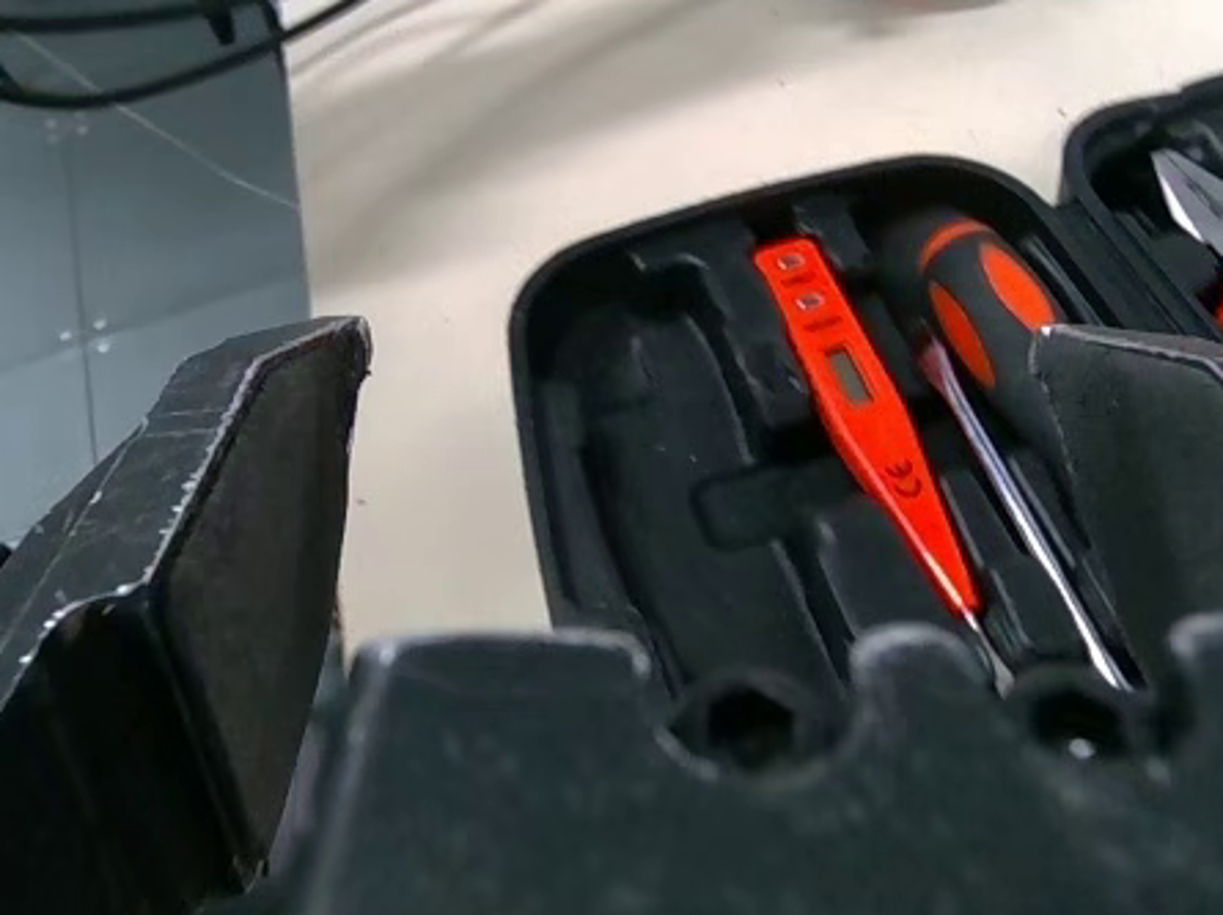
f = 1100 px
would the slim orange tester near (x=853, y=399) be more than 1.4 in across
no

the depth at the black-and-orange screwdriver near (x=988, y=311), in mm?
Its depth is about 252 mm.

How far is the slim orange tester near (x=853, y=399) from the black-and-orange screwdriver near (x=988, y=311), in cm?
Around 4 cm, point to point.

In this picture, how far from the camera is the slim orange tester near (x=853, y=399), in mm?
Roughly 244 mm from the viewpoint.

